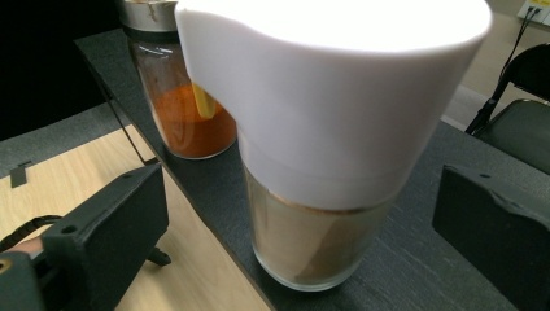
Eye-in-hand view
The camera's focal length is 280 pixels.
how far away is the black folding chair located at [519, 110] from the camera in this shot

55.9 in

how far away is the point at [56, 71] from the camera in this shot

46.2 in

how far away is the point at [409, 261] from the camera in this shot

6.5 in

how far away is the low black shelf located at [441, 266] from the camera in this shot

6.5 in

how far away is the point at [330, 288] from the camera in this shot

6.0 in

